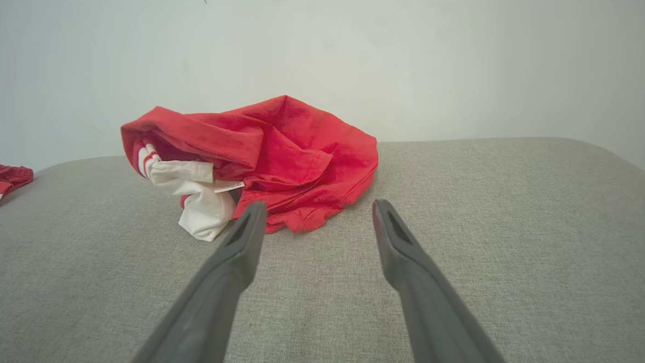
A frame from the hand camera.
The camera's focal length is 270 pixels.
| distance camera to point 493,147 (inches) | 15.4 |
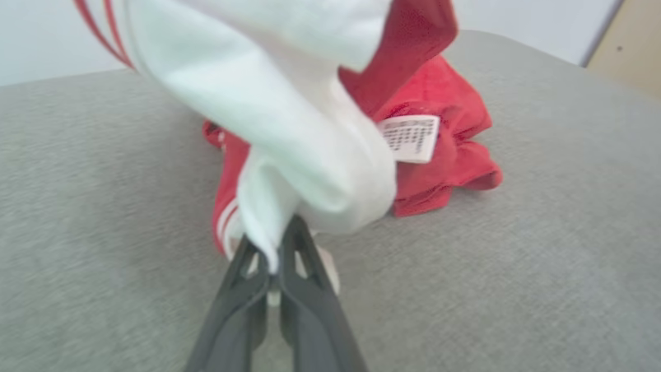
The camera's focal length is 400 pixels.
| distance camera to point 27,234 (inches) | 5.5 |
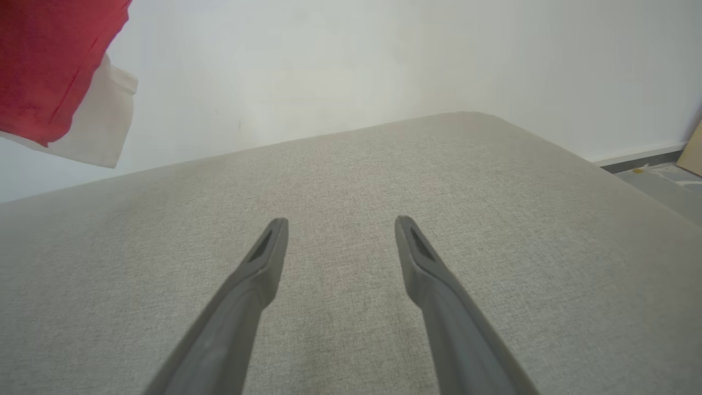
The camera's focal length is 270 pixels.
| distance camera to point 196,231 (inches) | 10.2 |
